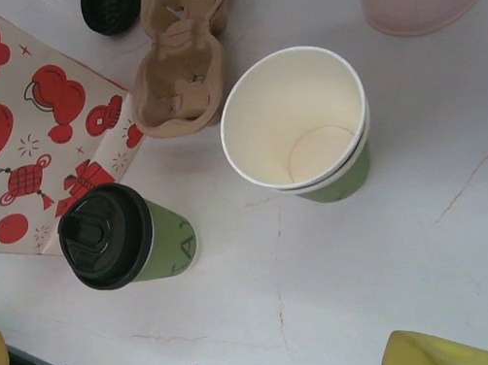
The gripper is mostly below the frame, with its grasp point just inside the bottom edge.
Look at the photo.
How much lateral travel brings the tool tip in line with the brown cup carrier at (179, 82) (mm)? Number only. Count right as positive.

-17

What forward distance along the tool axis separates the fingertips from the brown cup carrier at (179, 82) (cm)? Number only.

38

